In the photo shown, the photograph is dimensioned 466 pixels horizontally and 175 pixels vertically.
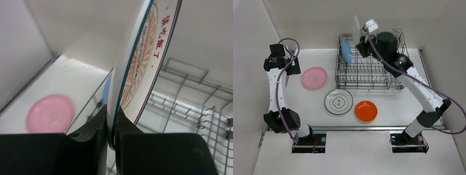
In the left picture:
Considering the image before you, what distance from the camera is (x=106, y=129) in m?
0.087

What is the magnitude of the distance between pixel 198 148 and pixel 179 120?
0.594m

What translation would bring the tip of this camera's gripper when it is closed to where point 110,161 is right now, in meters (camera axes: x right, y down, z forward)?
(0.003, 0.011, -0.091)

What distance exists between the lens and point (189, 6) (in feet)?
1.140

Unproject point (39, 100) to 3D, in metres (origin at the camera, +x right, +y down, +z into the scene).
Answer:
(-0.358, 0.056, 0.659)

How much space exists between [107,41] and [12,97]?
0.593 m

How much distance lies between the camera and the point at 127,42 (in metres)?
0.085

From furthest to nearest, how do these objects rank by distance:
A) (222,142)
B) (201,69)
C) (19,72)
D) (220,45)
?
(19,72) > (222,142) > (201,69) > (220,45)

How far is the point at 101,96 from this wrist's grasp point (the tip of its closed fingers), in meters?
0.508

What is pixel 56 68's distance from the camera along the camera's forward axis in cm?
76.3

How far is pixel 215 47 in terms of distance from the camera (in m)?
0.391

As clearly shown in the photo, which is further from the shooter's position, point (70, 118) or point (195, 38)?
point (70, 118)

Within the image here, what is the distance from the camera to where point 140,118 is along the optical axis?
1.905 ft

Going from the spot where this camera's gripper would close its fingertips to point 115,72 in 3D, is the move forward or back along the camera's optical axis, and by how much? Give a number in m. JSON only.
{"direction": "back", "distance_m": 0.059}

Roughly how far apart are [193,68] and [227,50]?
4.19 inches

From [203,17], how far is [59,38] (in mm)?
640

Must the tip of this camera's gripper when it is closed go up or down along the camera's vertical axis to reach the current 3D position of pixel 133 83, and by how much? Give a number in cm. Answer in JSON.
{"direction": "up", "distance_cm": 2.5}

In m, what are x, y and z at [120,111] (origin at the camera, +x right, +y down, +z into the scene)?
(0.003, 0.019, 0.117)

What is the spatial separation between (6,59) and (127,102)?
73.0cm

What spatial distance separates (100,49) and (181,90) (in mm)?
383

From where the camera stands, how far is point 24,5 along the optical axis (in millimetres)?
644

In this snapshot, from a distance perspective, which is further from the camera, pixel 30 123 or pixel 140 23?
pixel 30 123

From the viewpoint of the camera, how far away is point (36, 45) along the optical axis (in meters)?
0.775

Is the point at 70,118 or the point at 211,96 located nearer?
the point at 211,96

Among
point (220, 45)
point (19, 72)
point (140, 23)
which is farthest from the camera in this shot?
point (19, 72)

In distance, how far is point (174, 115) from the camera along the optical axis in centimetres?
57.9

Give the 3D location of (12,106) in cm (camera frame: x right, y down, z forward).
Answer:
(-48.3, 8.1, 65.4)
